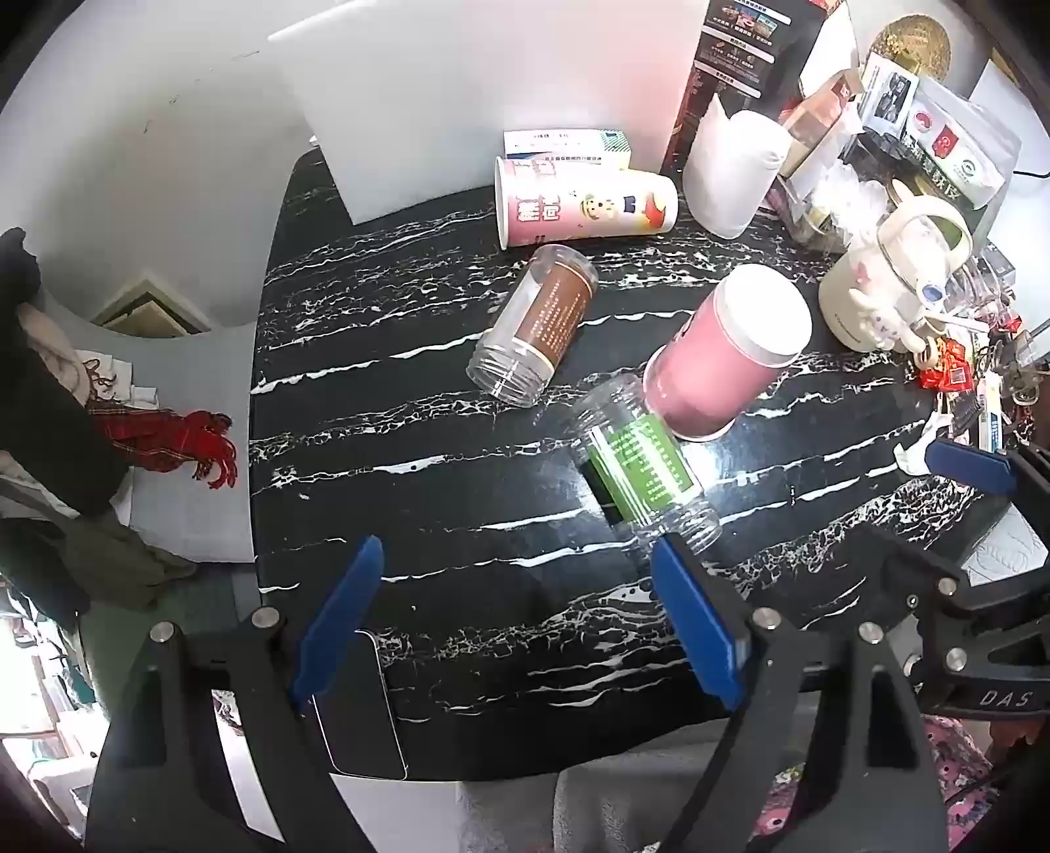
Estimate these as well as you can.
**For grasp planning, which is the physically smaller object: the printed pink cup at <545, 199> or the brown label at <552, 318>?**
brown label

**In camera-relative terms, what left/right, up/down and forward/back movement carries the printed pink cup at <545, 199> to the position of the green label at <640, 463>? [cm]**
right by 5.5, down by 20.8, back by 5.1

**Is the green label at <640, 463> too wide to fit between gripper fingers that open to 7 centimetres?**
no

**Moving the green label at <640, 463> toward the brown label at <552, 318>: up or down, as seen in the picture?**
up

